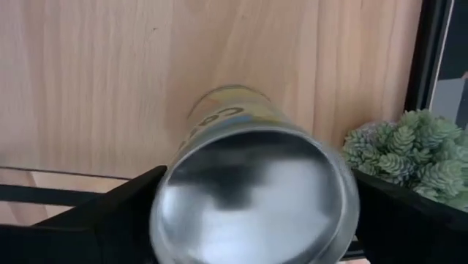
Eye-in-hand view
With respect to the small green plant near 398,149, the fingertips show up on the left side of the frame.
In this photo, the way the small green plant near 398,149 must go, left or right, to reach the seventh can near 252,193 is left.
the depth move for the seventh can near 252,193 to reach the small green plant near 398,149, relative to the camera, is farther
